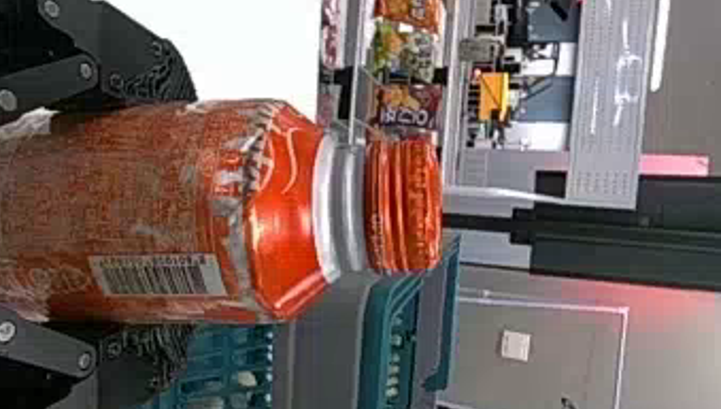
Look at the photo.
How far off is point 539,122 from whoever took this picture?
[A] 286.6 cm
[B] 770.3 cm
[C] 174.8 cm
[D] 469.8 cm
B
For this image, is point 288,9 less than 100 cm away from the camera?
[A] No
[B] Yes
B
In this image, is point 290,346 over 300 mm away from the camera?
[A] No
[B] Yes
A
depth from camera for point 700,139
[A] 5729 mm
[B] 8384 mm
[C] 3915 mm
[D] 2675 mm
C
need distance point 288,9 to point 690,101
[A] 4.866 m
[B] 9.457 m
A
